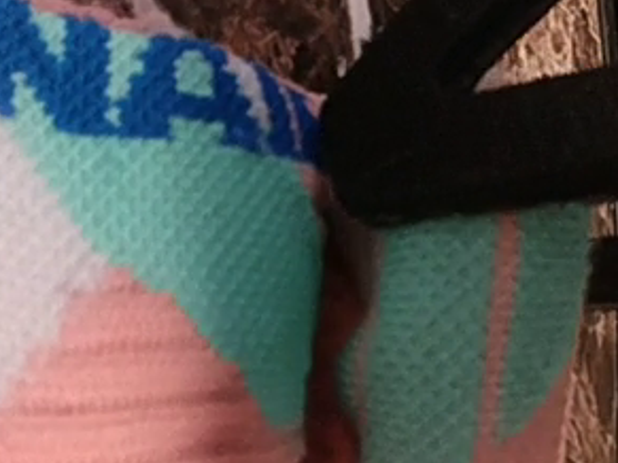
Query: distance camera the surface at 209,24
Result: 9.9 cm
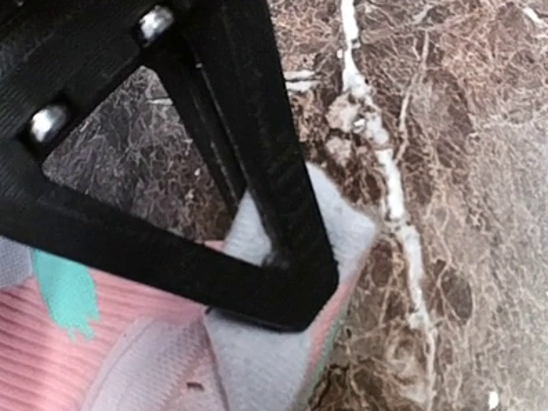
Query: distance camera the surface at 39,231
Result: 5.9 cm
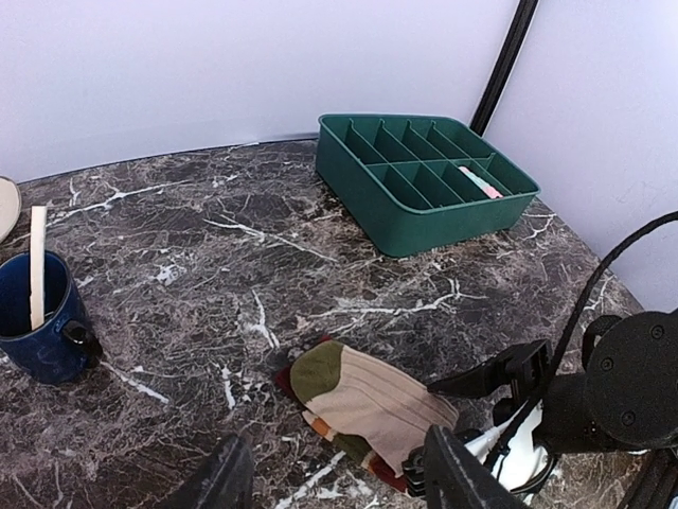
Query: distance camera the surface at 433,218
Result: 40.5 cm
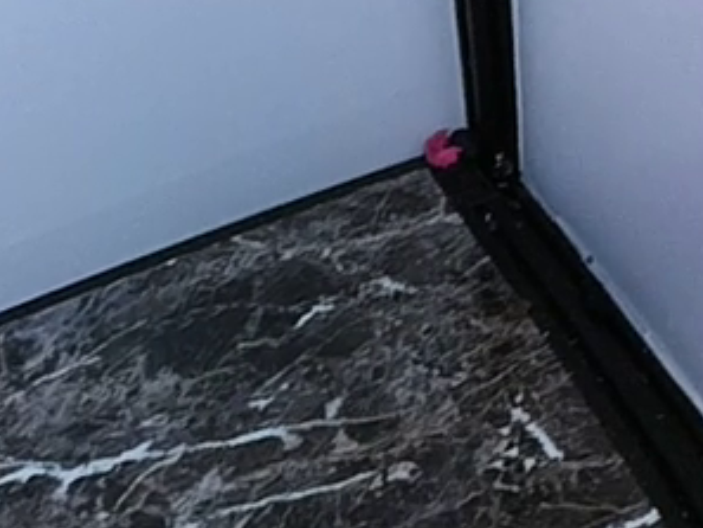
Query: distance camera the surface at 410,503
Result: 38.8 cm
